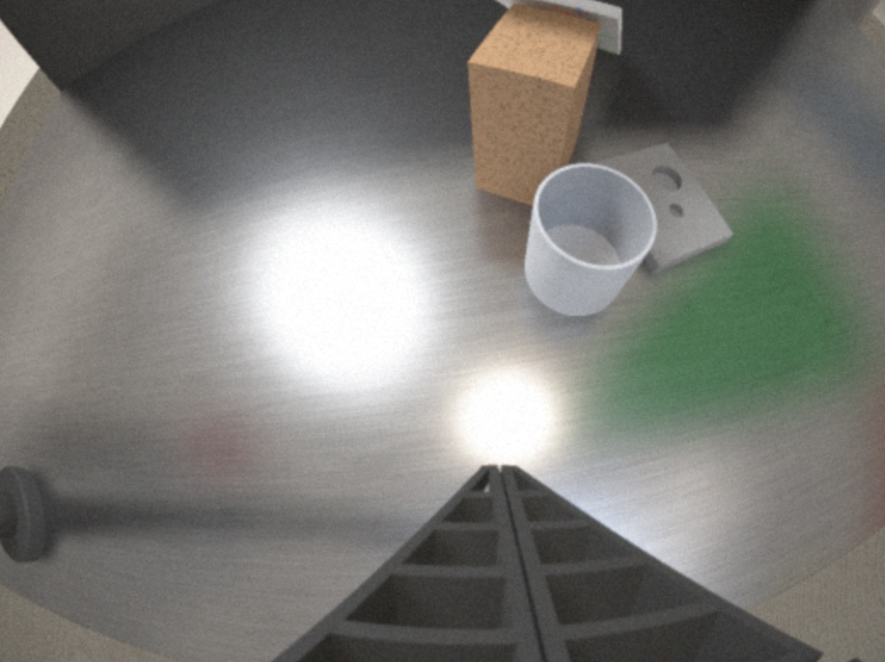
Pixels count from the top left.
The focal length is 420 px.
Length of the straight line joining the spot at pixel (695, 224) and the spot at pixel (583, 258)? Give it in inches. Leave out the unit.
3.2
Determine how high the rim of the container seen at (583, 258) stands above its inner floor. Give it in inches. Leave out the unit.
2.2
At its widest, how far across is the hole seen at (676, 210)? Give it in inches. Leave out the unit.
0.4
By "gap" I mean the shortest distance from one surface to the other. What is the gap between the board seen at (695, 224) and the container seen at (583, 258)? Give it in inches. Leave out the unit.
0.6
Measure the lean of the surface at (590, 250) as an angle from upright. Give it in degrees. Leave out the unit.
90
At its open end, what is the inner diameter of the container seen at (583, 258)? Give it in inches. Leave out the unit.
2.2
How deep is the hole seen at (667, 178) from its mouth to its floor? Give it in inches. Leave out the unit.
0.3
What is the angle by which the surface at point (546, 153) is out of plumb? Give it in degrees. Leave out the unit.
0
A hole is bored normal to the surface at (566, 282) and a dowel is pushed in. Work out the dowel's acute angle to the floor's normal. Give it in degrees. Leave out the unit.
90
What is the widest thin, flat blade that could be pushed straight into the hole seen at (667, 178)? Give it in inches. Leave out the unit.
0.9
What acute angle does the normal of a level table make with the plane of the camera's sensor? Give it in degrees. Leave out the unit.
71
